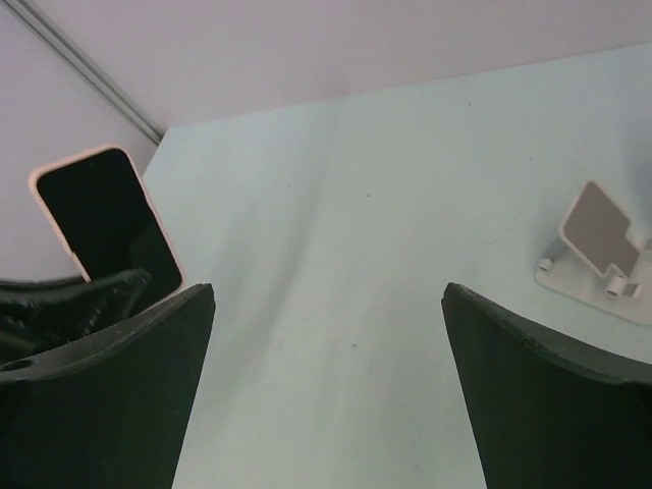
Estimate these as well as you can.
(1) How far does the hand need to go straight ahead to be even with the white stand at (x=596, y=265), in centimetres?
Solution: 12.3 centimetres
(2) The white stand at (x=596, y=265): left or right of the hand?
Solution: Right
